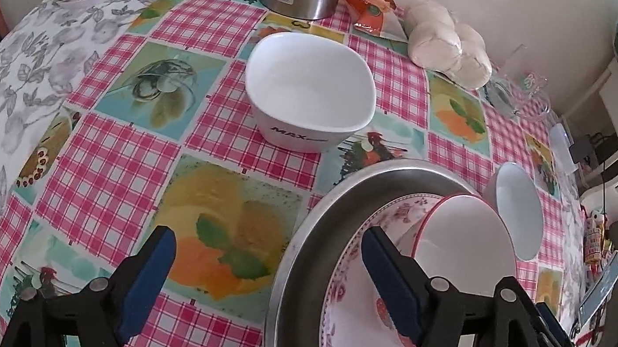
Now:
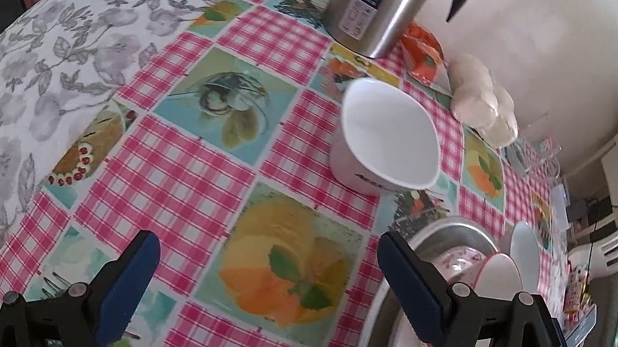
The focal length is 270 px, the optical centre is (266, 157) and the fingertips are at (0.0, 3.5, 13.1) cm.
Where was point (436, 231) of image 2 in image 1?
[375, 177]
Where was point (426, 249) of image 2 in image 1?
[361, 199]
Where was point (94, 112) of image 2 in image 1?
[48, 120]
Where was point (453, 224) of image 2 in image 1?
[403, 168]
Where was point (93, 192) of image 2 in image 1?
[48, 187]
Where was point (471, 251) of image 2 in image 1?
[435, 198]
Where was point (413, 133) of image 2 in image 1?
[347, 80]
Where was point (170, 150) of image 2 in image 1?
[107, 139]
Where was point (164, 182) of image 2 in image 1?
[102, 168]
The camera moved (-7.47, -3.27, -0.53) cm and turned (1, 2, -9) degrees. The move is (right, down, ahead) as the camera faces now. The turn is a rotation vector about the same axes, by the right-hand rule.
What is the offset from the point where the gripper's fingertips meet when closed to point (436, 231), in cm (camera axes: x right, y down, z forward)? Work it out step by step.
Match in image 1: (375, 177)
Lens distortion: too large to triangulate
Depth ≈ 18.3 cm
Right of the camera ≈ 13.8 cm
Down from the camera ≈ 6.1 cm
Offset = (right, down, depth) − fingertips = (13.8, 6.1, 18.3) − (0.0, 3.5, 13.1) = (13.8, 2.6, 5.2) cm
Between the fingers? no
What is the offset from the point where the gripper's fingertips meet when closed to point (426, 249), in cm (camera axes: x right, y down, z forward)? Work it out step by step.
Match in image 1: (361, 199)
Lens distortion: too large to triangulate
Depth ≈ 17.8 cm
Right of the camera ≈ 12.6 cm
Down from the camera ≈ 7.3 cm
Offset = (right, down, depth) − fingertips = (12.6, 7.3, 17.8) − (0.0, 3.5, 13.1) = (12.6, 3.8, 4.7) cm
Between the fingers? no
